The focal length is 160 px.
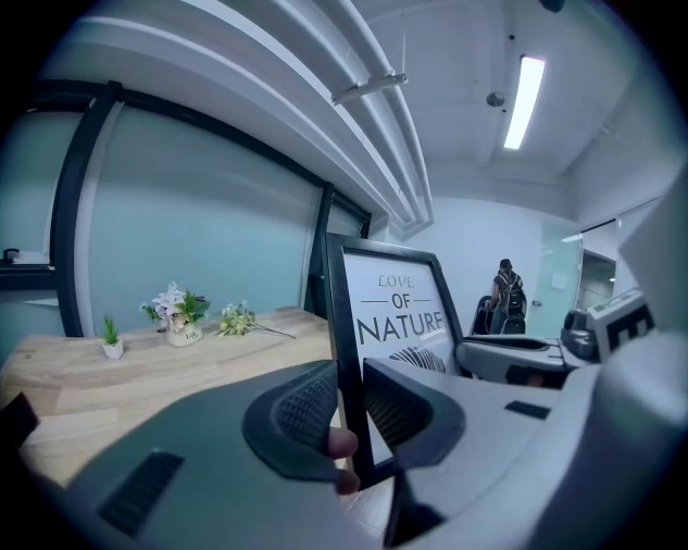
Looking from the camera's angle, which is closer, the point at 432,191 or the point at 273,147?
the point at 273,147

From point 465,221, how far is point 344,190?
6.960 ft

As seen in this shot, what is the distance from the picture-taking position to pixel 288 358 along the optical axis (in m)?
0.500

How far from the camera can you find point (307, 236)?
1448mm

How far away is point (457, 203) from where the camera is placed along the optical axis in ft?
7.606

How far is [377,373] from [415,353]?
5.7 cm

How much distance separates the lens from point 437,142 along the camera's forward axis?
2043 mm

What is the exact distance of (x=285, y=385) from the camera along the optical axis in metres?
0.067

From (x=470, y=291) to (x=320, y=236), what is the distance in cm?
240.5

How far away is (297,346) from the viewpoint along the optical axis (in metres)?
0.585

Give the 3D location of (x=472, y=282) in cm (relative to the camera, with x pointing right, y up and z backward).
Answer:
(201.9, -10.6, -216.7)

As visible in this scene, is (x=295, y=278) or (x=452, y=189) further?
(x=452, y=189)

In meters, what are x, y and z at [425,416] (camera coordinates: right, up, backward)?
(0.032, -0.057, -0.048)

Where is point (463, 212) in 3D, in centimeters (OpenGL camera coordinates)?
(199.0, 105.8, -226.1)

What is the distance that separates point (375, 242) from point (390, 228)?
7.314ft

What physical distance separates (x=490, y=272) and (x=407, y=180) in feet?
6.416

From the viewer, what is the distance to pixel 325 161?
3.442 feet

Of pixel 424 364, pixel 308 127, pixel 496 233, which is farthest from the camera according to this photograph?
pixel 496 233

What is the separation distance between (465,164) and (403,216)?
1614mm

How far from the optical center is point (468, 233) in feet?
7.267

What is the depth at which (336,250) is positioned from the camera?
0.439 ft

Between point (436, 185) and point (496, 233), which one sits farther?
point (436, 185)

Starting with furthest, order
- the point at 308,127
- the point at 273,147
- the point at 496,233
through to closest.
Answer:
1. the point at 496,233
2. the point at 273,147
3. the point at 308,127
